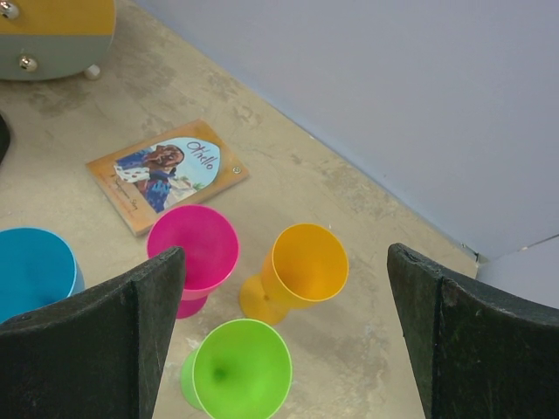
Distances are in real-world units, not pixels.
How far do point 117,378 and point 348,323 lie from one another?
1.498 feet

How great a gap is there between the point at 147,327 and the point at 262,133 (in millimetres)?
536

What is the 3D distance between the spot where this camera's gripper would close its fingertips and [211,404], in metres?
0.237

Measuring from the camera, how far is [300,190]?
58.8 cm

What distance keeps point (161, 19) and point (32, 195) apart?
421mm

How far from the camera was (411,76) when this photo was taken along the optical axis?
1.692 feet

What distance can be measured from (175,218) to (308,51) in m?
0.389

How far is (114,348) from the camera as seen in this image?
90 millimetres

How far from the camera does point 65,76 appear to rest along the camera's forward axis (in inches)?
19.68

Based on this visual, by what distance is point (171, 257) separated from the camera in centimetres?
13.4

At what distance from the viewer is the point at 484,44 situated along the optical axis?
0.445 m

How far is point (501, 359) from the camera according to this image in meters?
0.070

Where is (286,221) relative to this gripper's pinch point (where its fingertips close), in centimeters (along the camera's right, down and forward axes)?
(0.4, -0.4, 40.3)

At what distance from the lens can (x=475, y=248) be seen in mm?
679

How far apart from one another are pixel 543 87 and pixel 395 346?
414mm

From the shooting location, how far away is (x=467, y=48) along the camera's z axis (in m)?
0.456

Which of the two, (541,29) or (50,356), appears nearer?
(50,356)

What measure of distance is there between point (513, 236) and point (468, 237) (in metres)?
0.075

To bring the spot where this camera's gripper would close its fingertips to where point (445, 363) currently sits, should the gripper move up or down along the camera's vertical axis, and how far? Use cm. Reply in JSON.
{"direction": "down", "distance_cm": 2.6}

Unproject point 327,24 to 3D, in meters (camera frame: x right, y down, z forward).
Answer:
(0.065, -0.291, 0.521)

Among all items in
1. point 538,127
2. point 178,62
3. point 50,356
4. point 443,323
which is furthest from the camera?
point 178,62

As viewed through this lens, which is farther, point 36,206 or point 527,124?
point 527,124

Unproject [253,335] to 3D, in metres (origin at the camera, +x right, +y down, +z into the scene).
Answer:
(-0.029, 0.113, 0.319)

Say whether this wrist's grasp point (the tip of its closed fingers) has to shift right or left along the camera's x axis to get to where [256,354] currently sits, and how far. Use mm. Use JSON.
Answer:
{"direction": "left", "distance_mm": 28}

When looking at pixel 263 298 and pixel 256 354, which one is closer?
pixel 256 354

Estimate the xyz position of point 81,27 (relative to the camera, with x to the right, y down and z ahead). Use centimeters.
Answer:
(-26.8, -24.6, 44.5)

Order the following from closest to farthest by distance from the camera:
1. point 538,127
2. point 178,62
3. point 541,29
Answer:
point 541,29 → point 538,127 → point 178,62
